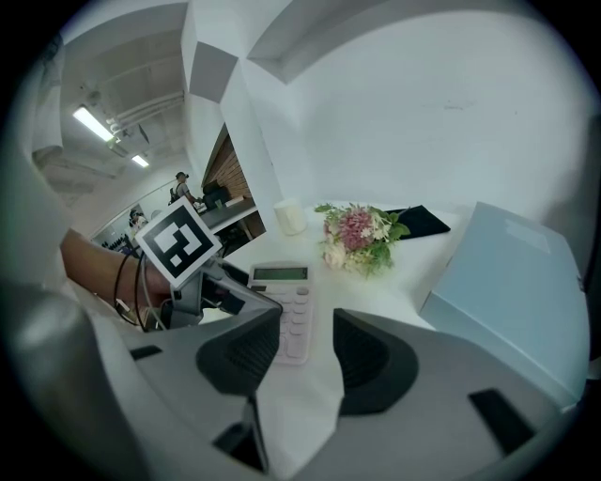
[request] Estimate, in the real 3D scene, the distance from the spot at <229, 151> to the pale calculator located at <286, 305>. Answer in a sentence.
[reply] I'd say 169.7 cm.
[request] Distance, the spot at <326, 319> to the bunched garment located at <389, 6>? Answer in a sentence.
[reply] I can't see the bunched garment here.
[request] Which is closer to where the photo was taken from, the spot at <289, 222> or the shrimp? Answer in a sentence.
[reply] This image doesn't seem to have a shrimp in it.
